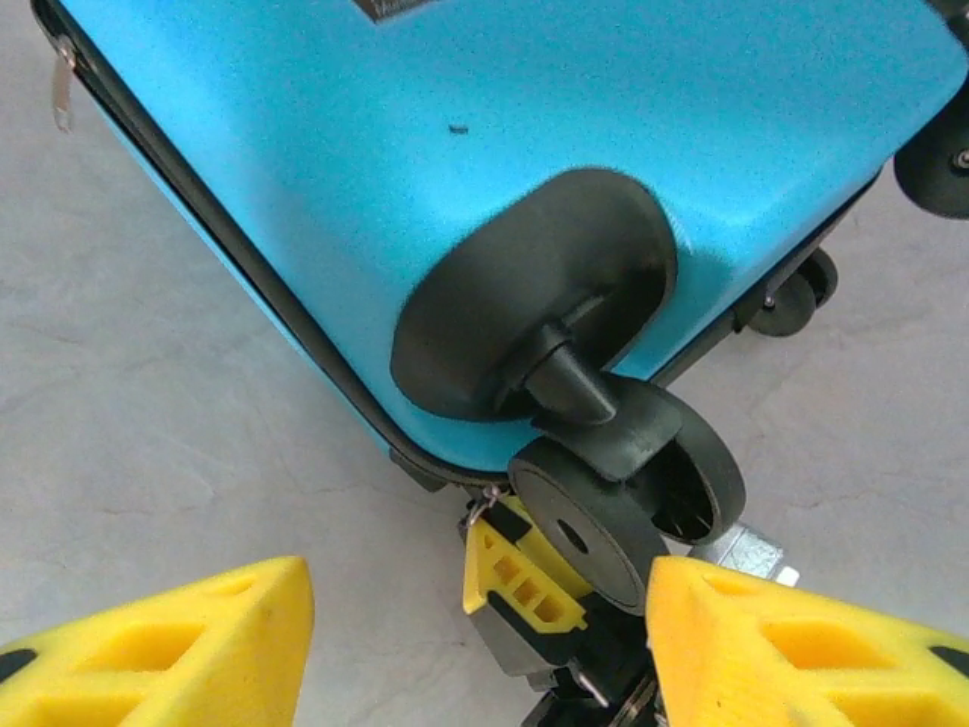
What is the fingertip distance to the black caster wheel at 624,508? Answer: About 7.0 centimeters
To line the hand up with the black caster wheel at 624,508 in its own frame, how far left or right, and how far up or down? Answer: 3.7 centimeters right, 2.7 centimeters down
